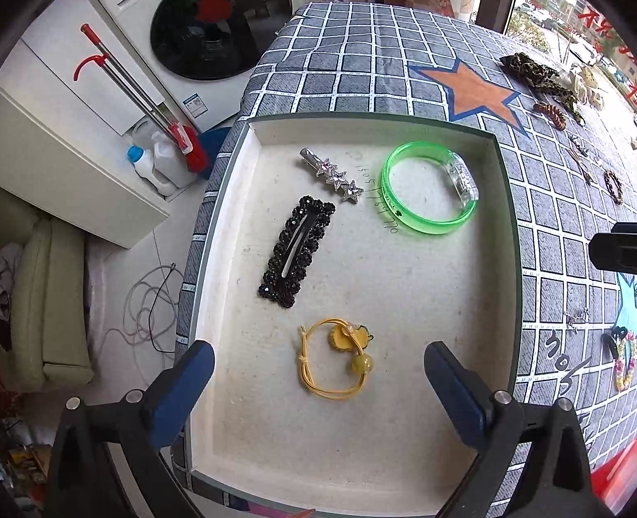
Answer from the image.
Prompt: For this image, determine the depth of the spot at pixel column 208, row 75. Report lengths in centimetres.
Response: 69.2

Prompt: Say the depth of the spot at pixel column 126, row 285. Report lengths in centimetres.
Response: 86.0

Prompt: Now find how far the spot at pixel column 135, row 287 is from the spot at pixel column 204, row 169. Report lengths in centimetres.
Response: 55.9

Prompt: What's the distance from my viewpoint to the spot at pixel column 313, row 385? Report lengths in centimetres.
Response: 15.4

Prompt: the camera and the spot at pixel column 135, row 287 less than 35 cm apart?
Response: Nope

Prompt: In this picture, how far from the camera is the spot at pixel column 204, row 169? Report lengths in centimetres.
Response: 82.0

